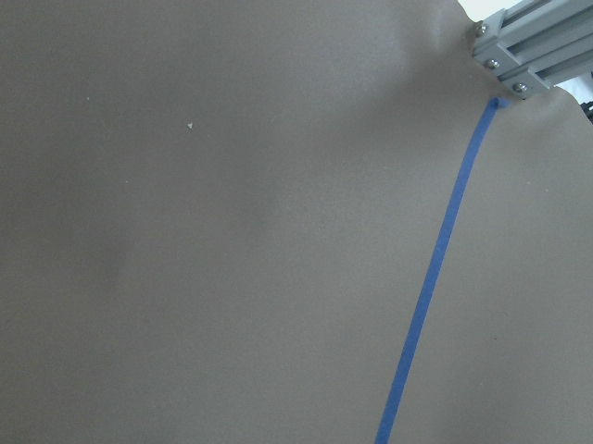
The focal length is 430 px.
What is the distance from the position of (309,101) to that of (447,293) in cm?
16.4

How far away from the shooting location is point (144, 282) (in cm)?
22.4

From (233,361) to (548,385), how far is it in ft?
0.852

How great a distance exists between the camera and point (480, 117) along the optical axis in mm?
327

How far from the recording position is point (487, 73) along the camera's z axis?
13.02 inches

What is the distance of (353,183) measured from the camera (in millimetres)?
279

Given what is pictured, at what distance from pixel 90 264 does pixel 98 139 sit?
6.4 centimetres

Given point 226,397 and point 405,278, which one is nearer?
point 226,397

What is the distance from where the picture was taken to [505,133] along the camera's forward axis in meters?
0.336

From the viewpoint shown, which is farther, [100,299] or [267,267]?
[267,267]

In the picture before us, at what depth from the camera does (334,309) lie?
26.8cm

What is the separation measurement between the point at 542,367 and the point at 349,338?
7.05 inches

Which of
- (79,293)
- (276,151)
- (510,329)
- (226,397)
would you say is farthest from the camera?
(510,329)

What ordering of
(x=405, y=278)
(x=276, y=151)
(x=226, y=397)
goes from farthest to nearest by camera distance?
(x=405, y=278)
(x=276, y=151)
(x=226, y=397)

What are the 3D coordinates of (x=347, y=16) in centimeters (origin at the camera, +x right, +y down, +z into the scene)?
(3.4, -13.7, 28.4)

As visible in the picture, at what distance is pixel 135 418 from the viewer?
0.716 ft

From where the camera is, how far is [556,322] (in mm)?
348

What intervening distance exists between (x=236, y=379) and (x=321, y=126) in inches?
6.29

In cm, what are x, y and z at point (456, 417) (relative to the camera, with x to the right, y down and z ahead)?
(11.2, 13.6, 30.0)

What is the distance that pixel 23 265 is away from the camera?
0.203 metres

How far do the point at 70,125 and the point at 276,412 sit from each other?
0.191m

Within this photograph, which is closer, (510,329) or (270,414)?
(270,414)

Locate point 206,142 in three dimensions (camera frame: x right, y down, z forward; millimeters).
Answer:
(-51, -45, 241)
